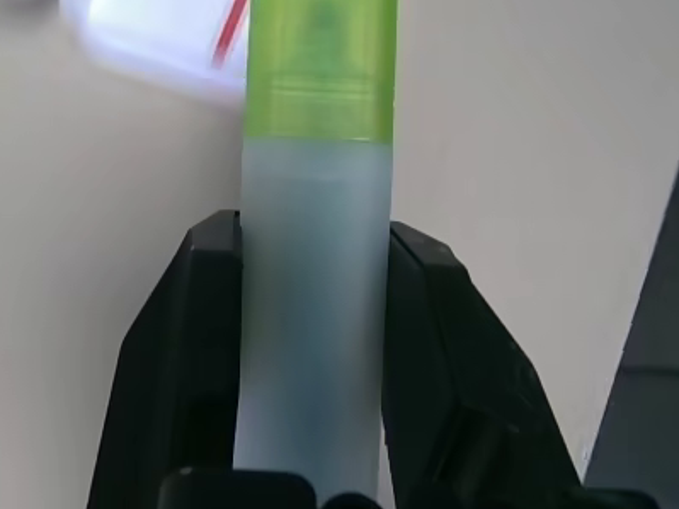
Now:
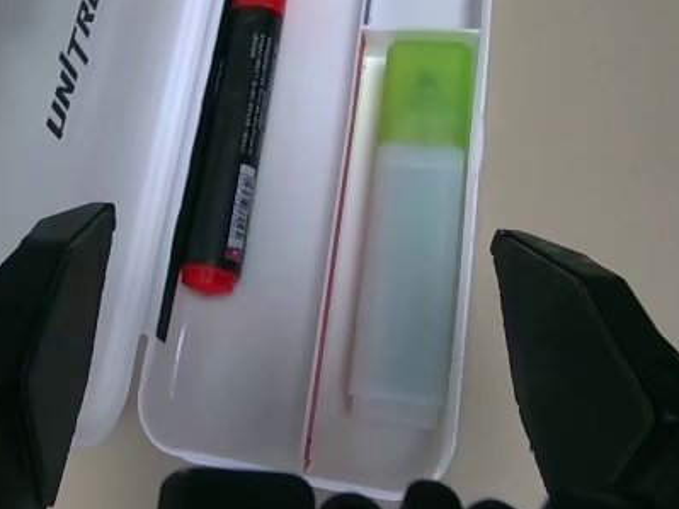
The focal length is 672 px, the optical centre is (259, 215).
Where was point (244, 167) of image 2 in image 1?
out of view
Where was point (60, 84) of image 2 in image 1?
out of view
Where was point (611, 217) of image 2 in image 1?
out of view
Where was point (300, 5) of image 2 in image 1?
out of view
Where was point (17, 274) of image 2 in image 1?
on the gripper
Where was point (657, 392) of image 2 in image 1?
on the gripper
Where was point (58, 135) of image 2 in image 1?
out of view
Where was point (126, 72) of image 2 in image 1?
out of view
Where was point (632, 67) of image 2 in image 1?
out of view
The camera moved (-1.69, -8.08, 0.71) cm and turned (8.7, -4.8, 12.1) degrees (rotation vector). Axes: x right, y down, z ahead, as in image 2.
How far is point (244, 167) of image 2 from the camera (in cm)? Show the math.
In image 1: out of view, so can't triangulate
Estimated depth: about 20.4 cm
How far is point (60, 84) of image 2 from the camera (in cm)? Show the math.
In image 1: out of view, so can't triangulate
Estimated depth: about 16.9 cm
